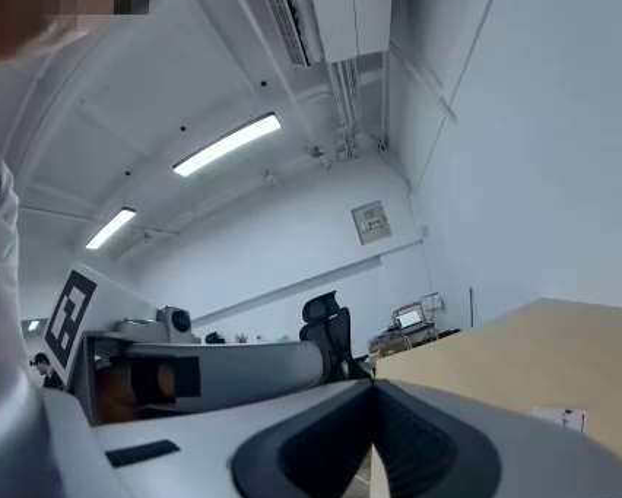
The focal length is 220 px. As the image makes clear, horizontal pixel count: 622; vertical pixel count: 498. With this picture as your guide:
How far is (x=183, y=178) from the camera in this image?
3.125m

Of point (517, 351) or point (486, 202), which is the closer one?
point (517, 351)

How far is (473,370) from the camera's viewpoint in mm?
522

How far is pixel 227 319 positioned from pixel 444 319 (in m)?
3.509

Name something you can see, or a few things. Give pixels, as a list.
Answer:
- holder (562, 416)

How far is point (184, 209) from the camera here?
365.3cm

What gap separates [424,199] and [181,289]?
4281 millimetres

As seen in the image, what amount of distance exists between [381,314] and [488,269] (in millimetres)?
1831

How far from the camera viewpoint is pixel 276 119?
1987mm

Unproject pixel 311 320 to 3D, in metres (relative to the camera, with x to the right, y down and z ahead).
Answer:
(-0.007, 0.465, 1.409)

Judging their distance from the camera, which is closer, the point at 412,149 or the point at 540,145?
the point at 540,145

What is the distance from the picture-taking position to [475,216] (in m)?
1.336

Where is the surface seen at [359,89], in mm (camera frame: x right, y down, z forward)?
(444, -1787, 2178)

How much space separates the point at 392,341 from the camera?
255.1cm

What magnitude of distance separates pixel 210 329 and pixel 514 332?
14.003 ft

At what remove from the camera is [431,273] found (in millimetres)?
2742

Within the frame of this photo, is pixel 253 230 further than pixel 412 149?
Yes

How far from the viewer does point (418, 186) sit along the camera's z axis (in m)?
2.501
